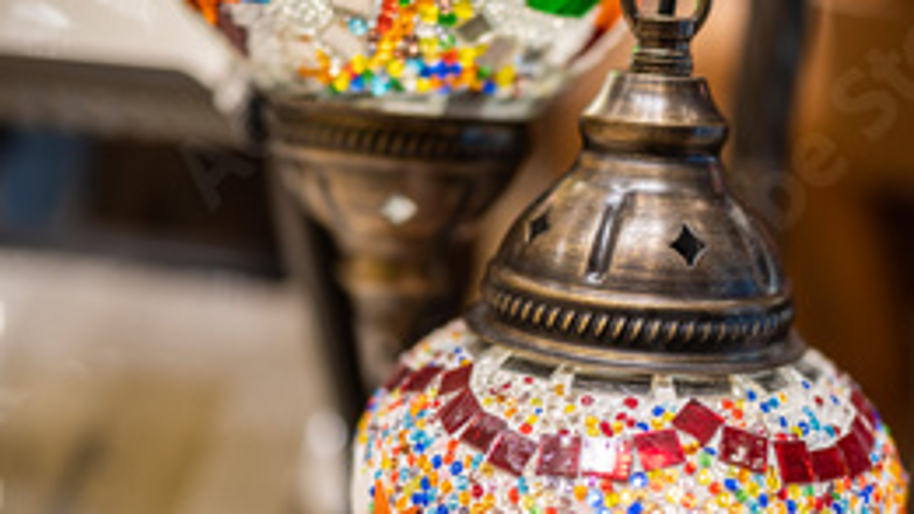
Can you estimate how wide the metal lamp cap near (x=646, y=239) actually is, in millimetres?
The real width of the metal lamp cap near (x=646, y=239) is roughly 82 mm.
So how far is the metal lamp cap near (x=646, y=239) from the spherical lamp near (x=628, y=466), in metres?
The Euclidean distance from the metal lamp cap near (x=646, y=239) to the spherical lamp near (x=628, y=466) measures 0.057 m.
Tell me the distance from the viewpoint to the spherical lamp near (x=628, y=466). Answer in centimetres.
The camera is separated from the spherical lamp near (x=628, y=466) by 39.6 cm.
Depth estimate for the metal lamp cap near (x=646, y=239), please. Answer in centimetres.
The camera is separated from the metal lamp cap near (x=646, y=239) by 41.5 cm.
